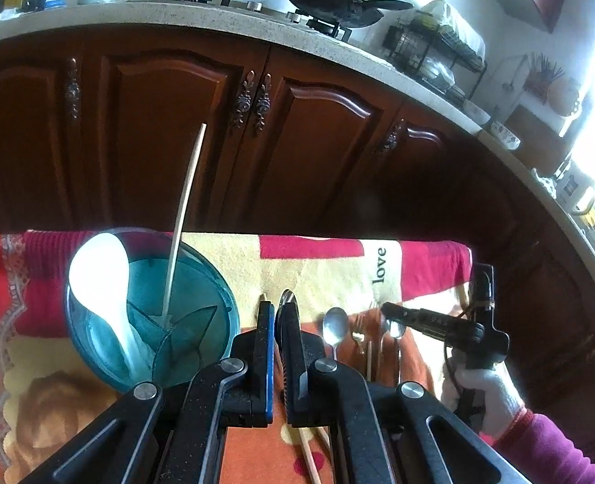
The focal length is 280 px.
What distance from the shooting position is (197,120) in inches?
22.33

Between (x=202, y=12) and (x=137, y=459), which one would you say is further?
(x=202, y=12)

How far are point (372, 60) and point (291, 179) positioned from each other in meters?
0.400

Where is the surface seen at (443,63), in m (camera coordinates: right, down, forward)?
(0.667, -0.785, 0.930)

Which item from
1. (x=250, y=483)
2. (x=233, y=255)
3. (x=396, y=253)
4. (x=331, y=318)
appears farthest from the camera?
(x=396, y=253)

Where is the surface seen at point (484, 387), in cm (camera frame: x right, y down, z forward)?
(22.2, 16.6, 23.9)

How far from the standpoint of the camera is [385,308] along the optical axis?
36.6cm

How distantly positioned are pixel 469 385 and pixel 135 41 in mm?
775

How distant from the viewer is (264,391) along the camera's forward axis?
0.235 ft

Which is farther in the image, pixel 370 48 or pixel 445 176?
pixel 370 48

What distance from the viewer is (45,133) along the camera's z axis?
418 mm

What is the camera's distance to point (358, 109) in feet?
2.182

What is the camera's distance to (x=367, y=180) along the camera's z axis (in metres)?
0.872

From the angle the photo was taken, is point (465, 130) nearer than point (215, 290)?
No

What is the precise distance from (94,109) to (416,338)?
777mm

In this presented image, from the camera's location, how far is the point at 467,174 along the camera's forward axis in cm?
86.0

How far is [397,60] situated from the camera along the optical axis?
1022 mm

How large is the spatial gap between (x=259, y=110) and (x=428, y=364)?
24.14 inches

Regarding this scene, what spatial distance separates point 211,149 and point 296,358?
0.649 m

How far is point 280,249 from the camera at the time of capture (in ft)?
1.144

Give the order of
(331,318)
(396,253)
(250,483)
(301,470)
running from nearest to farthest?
(250,483) < (301,470) < (331,318) < (396,253)

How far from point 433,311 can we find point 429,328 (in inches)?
0.82

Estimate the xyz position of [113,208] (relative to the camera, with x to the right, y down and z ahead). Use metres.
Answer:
(-0.512, -0.097, 0.658)
